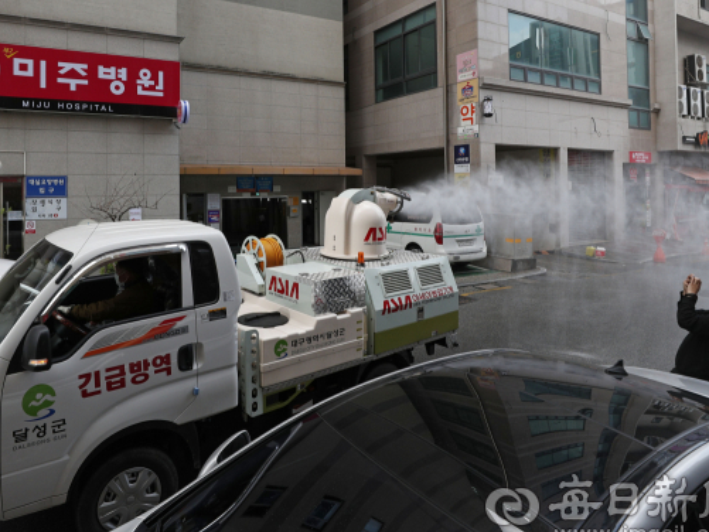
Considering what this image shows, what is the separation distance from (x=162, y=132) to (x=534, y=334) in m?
10.4

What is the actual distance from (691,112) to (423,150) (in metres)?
13.7

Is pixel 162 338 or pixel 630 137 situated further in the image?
pixel 630 137

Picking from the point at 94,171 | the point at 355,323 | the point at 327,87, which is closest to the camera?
the point at 355,323

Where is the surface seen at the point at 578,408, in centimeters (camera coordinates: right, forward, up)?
(93, 215, -59)

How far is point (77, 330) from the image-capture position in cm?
306

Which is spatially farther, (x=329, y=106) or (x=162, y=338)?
(x=329, y=106)

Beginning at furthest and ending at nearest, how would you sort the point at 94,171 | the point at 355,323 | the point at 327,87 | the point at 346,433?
the point at 327,87 > the point at 94,171 > the point at 355,323 > the point at 346,433

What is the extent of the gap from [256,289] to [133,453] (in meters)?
2.60

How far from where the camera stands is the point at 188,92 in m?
15.2

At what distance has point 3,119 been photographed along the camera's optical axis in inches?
428

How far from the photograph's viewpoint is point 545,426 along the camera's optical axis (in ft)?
6.79

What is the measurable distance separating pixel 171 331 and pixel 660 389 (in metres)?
2.82

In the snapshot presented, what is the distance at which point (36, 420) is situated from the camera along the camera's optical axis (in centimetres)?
280

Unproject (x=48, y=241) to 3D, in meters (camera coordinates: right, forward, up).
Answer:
(-2.31, 3.55, 0.19)

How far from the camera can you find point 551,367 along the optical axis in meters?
2.69

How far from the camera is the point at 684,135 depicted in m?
22.6

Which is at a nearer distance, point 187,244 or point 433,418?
point 433,418

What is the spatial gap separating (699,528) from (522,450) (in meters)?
0.56

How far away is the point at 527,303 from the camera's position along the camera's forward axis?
10748 millimetres

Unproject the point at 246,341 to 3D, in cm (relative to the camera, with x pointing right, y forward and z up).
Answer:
(-88, 398, -61)

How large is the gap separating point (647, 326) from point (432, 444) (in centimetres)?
812

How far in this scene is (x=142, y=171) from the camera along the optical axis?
41.2 ft
